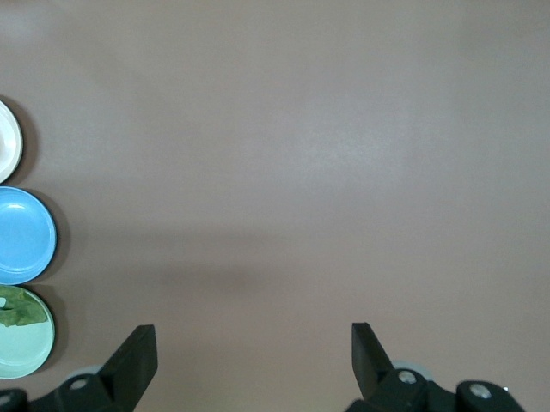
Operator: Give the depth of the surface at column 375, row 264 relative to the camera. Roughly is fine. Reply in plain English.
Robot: From the viewpoint of this photo, the surface at column 375, row 264 is 66 cm away.
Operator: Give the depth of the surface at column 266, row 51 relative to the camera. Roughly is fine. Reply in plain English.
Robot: From the viewpoint of this photo, the surface at column 266, row 51 is 64 cm away.
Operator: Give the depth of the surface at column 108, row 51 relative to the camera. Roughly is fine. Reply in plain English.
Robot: From the viewpoint of this photo, the surface at column 108, row 51 is 65 cm away.
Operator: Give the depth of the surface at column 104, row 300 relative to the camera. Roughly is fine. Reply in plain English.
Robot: From the viewpoint of this photo, the surface at column 104, row 300 is 69 cm away.
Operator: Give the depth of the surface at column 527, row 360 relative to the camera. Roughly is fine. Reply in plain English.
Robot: From the viewpoint of this photo, the surface at column 527, row 360 is 66 cm away.
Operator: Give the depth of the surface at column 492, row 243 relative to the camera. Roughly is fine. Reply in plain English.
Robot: From the viewpoint of this photo, the surface at column 492, row 243 is 65 cm away.
